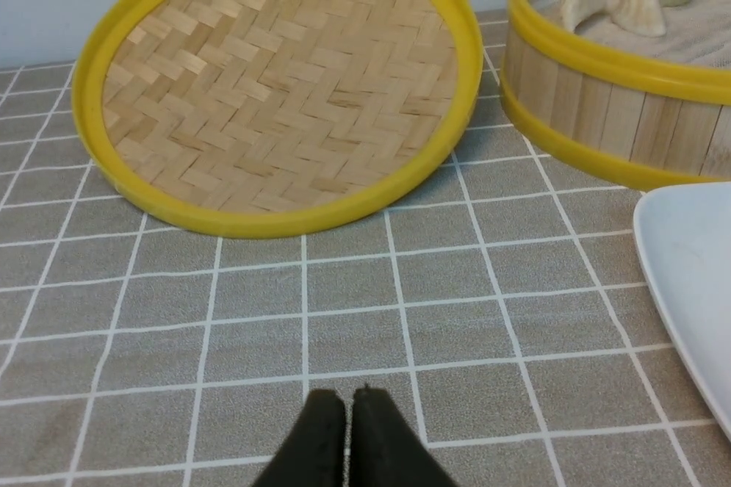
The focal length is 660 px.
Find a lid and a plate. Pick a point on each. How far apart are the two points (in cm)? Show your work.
Lid: at (279, 110), depth: about 44.6 cm
Plate: at (713, 279), depth: about 31.3 cm
Difference in the image plane: about 24.2 cm
Depth difference = 44.6 - 31.3 = 13.3 cm
Distance = sqrt(difference in the image plane^2 + depth difference^2) = sqrt(24.2^2 + 13.3^2) = 27.6 cm
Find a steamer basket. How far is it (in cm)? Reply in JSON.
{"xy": [632, 110], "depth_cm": 35.2}
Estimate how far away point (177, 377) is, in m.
0.30
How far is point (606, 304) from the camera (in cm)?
31.6
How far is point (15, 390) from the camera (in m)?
0.31
